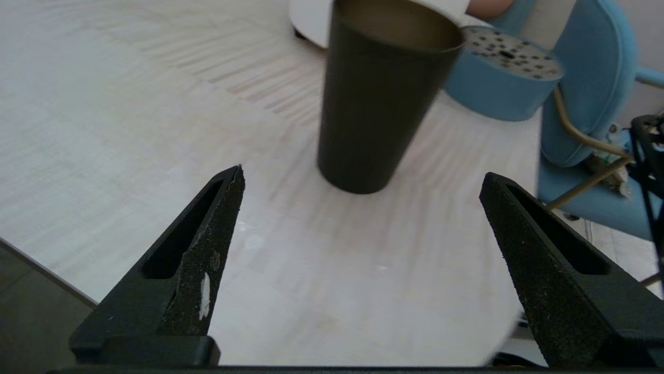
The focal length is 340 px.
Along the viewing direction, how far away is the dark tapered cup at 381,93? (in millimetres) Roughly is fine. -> 193
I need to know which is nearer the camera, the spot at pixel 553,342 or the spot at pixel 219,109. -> spot at pixel 553,342
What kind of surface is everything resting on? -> It is a pale, light-coloured tabletop with a faint wood-like grain.
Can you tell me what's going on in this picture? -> Two black gripper fingers point toward a dark tapered cup standing on a pale table, with a round blue container and a blue chair behind it.
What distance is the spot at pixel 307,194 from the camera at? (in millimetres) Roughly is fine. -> 239
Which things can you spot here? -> Dark cup, blue perforated container, white object, table, blue chair, gripper fingers
